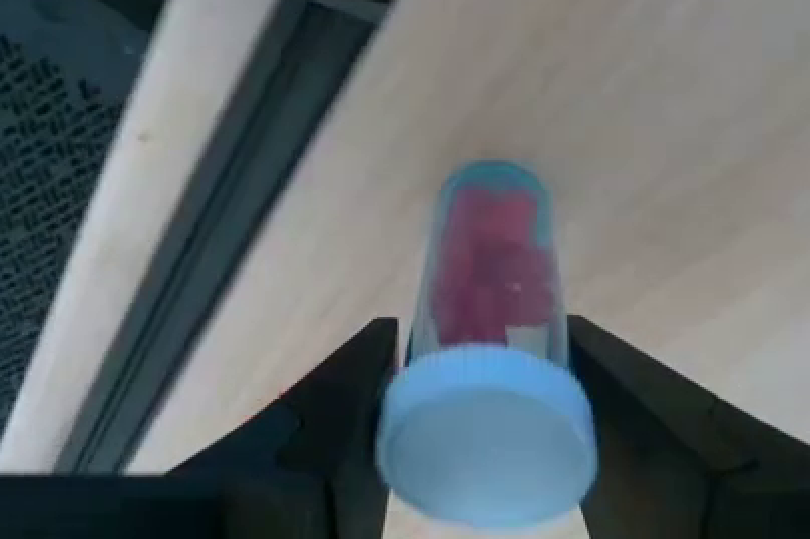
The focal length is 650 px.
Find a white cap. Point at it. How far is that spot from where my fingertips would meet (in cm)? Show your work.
Where the fingertips would meet: at (475, 343), depth: about 10.9 cm
White cap: at (486, 431), depth: about 7.4 cm
Forward = object depth - fingertip depth = 7.4 - 10.9 = -3.5 cm
Right of the fingertips: about -0.2 cm
Down from the fingertips: about 0.4 cm
Distance = sqrt(forward^2 + right^2 + down^2) = sqrt((-3.5)^2 + (-0.2)^2 + 0.4^2) = 3.5 cm
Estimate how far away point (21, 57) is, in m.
0.455
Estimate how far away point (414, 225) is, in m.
0.131
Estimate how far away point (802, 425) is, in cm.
14.6
